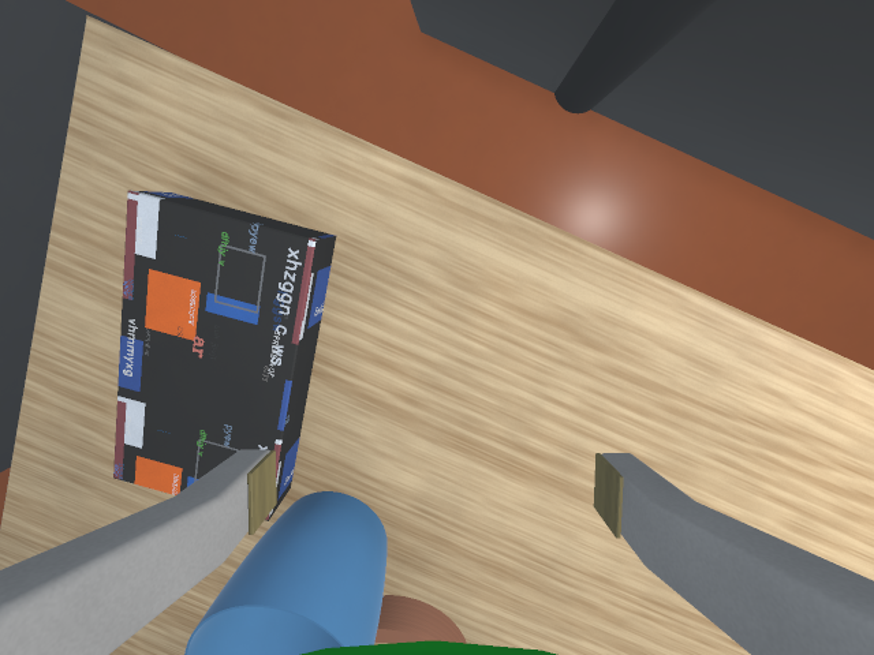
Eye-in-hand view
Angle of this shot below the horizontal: 74 degrees
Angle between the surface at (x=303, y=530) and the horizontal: 86 degrees
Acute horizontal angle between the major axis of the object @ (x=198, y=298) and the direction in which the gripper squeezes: 77 degrees
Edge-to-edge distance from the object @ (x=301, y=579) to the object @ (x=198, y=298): 0.5 centimetres
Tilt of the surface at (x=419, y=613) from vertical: 0 degrees
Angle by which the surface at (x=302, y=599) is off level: 90 degrees
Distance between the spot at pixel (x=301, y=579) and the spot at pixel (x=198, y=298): 13.7 centimetres
